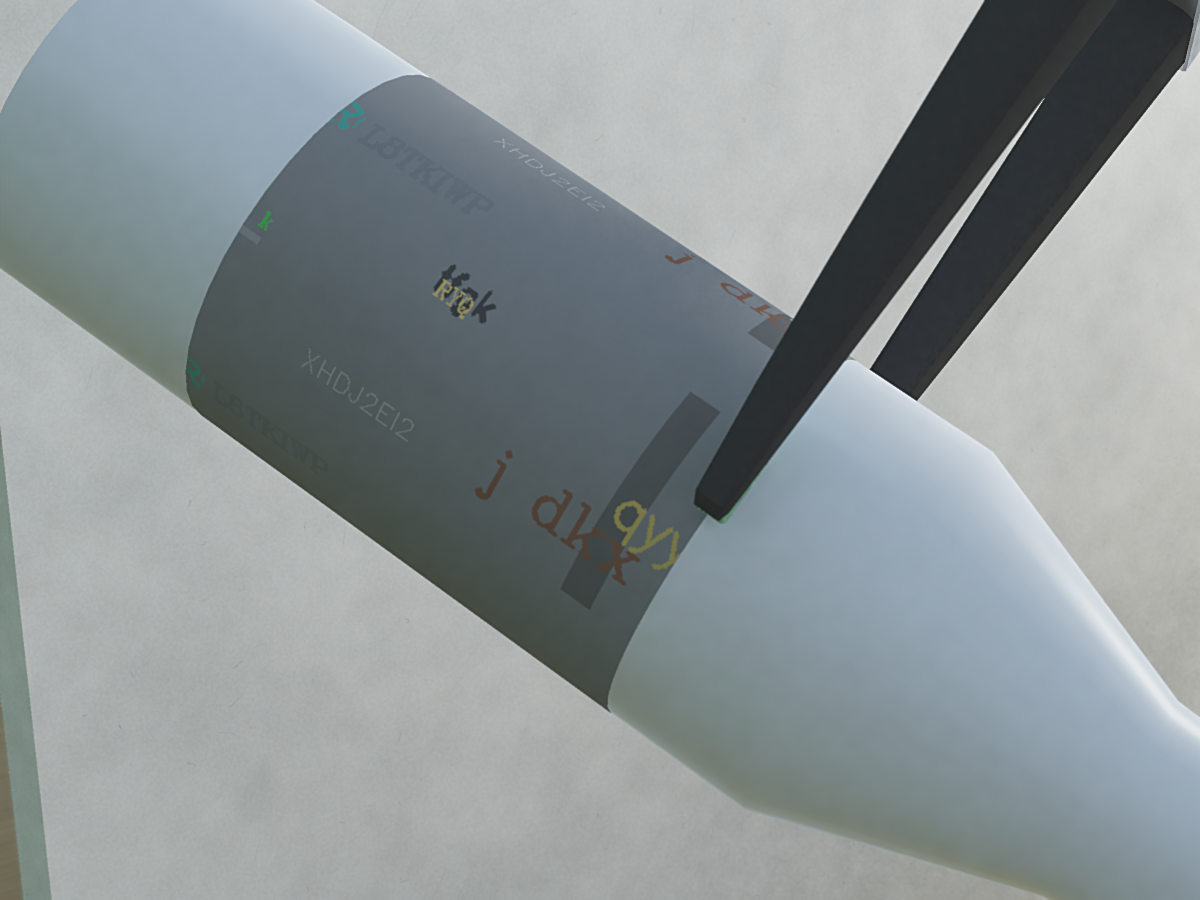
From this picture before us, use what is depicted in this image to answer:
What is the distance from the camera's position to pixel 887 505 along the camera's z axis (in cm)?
29.6

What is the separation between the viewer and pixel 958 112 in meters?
0.277

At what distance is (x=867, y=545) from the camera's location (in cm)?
29.4

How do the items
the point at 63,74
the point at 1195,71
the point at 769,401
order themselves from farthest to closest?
the point at 1195,71 → the point at 63,74 → the point at 769,401

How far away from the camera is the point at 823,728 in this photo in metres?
0.295

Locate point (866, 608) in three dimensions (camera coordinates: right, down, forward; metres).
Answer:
(0.034, 0.020, 0.292)

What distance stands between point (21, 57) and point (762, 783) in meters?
0.330

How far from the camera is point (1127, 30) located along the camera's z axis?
0.359 metres

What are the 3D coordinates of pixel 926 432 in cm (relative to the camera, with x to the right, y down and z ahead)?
(4.3, -0.2, 30.8)

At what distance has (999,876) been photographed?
307mm

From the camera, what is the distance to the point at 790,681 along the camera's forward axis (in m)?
0.294

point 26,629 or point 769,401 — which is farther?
point 26,629

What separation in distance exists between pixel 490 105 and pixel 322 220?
33.7 centimetres

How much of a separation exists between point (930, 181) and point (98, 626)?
1.222 ft

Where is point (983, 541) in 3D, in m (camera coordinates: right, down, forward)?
(0.049, 0.012, 0.299)

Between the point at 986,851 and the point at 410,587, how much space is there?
0.371 meters

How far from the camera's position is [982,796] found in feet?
0.973

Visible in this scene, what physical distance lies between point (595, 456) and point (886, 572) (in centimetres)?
4.0

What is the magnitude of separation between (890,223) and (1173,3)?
104 mm

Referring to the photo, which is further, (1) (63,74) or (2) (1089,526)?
(2) (1089,526)

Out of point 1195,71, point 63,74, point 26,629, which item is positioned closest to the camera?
point 63,74

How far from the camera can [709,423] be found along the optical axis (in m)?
0.300

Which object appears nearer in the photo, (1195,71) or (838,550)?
(838,550)
